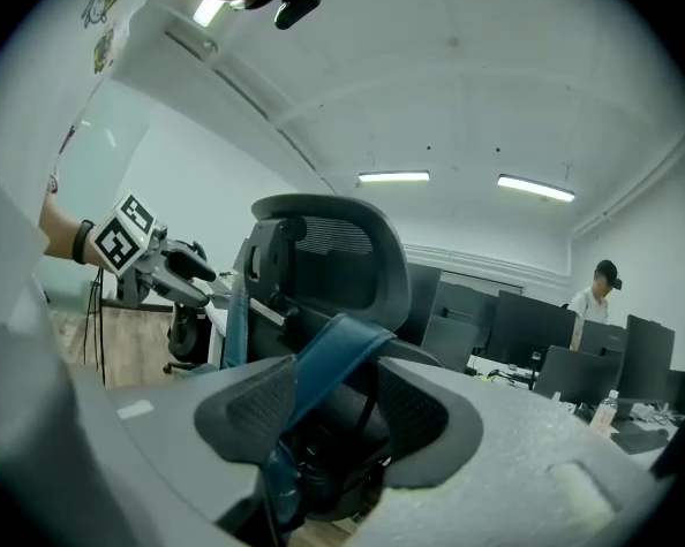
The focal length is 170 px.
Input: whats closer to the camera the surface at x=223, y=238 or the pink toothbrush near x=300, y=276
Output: Not in view
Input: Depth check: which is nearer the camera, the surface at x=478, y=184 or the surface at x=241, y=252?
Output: The surface at x=241, y=252
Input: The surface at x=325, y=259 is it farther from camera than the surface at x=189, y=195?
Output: No
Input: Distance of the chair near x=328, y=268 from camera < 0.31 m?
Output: Yes
